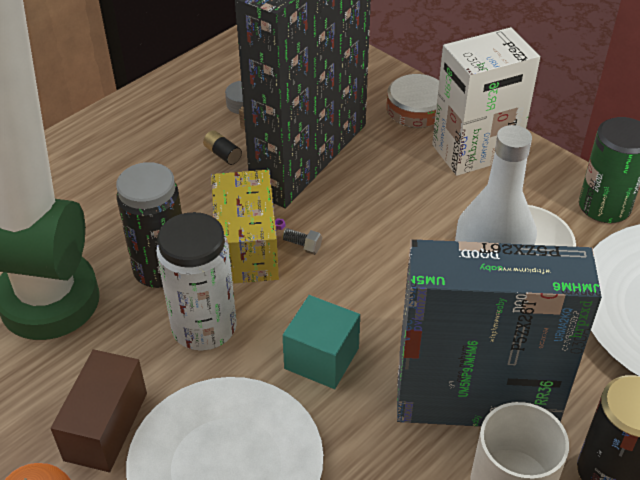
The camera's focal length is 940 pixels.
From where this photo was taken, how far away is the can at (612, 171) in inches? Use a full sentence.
The picture puts the can at (612, 171) at a depth of 43.4in.
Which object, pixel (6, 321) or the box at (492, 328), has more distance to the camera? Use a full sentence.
From the camera's viewpoint, the farther of pixel (6, 321) and the box at (492, 328) is pixel (6, 321).
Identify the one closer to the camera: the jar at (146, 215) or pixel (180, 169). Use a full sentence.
Checking the jar at (146, 215) against pixel (180, 169), the one with less depth is the jar at (146, 215).
